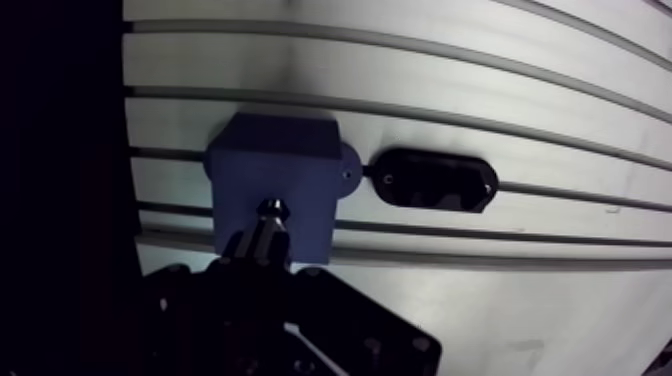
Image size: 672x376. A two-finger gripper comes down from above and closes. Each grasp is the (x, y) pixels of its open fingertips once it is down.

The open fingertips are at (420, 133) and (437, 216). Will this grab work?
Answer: Yes

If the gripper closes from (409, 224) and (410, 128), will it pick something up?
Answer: Yes

